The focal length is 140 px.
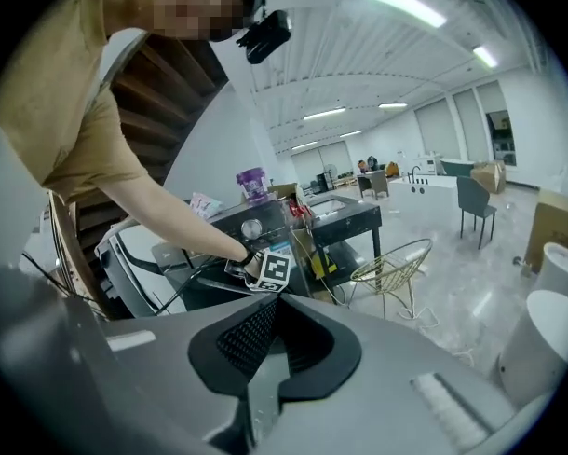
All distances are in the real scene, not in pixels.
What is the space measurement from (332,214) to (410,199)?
227.0 centimetres

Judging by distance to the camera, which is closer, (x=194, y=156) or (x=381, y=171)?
(x=194, y=156)

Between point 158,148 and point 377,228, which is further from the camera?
point 158,148

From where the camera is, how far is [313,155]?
531.0 cm

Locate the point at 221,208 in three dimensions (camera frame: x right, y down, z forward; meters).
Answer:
(-0.388, -0.118, 0.818)

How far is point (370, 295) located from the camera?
113.1 cm

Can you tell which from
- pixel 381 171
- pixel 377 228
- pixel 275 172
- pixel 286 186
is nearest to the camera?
pixel 377 228

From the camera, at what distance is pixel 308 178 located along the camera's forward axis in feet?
18.374

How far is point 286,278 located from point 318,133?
5.964 meters

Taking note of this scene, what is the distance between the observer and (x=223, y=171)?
5.426 ft

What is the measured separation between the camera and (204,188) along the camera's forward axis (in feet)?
5.552

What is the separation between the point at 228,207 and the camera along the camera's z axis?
180.2cm

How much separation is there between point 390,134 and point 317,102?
149.23 inches

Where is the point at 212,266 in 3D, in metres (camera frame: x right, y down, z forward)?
(-0.258, 0.142, 0.469)

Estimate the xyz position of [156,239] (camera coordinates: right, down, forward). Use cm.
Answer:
(-73.8, 7.1, 64.9)

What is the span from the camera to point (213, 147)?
154.8 cm

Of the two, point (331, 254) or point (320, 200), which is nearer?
point (331, 254)

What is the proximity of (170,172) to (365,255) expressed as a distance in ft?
9.461

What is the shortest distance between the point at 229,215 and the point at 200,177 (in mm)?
1651

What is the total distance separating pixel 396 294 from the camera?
1.007m

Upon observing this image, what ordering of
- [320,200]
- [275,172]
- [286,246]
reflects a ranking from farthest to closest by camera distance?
[275,172] → [320,200] → [286,246]

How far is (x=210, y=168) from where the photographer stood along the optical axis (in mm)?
1622

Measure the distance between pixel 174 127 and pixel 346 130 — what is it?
5.800 m
